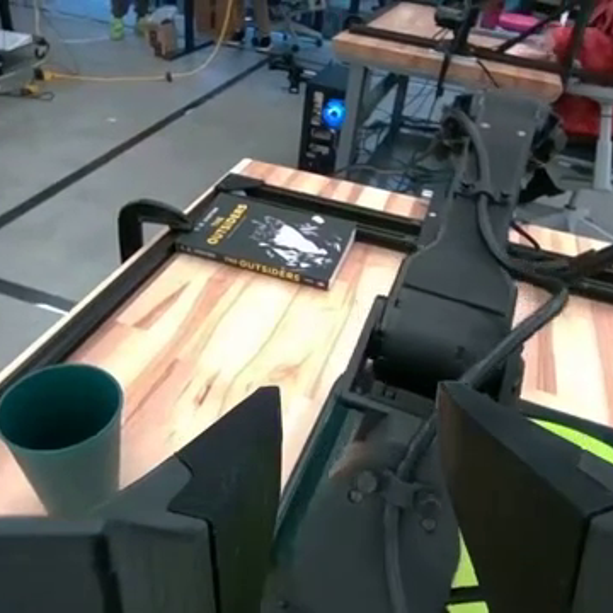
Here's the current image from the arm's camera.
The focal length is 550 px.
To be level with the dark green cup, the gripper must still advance 26 cm.
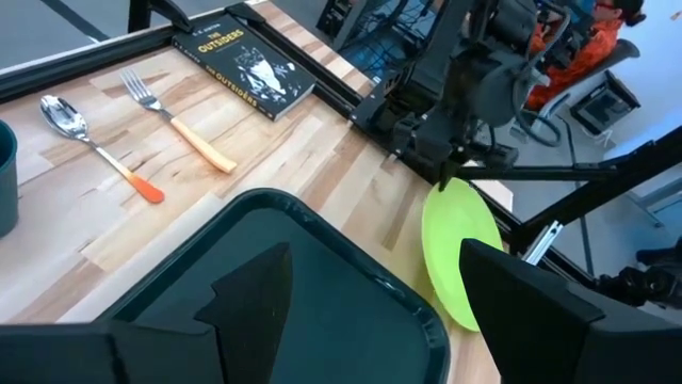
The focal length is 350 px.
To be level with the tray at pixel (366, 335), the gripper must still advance 25 cm.
